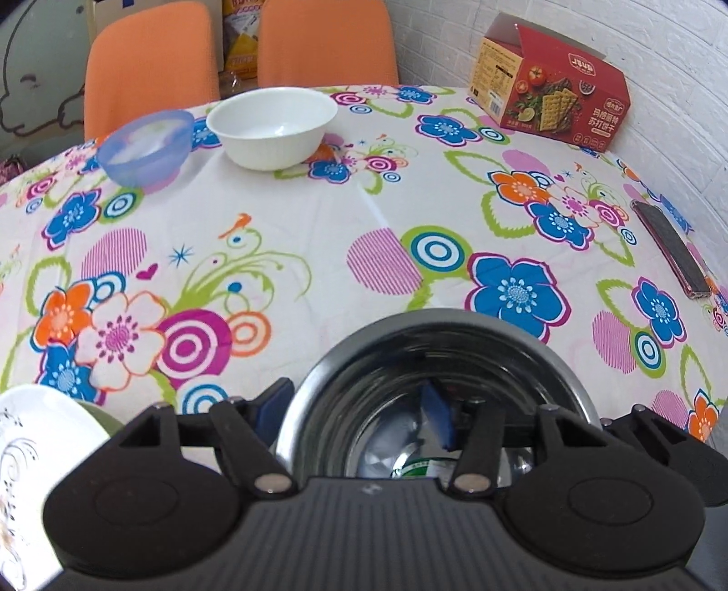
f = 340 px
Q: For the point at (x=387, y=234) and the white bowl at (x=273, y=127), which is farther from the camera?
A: The white bowl at (x=273, y=127)
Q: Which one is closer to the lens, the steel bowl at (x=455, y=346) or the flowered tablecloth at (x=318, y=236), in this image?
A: The steel bowl
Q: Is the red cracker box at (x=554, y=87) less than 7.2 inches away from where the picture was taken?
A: No
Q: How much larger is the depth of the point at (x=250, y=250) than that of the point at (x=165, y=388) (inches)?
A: 2.5 inches
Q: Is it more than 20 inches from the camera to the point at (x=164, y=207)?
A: No
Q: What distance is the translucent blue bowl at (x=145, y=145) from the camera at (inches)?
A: 10.1 inches
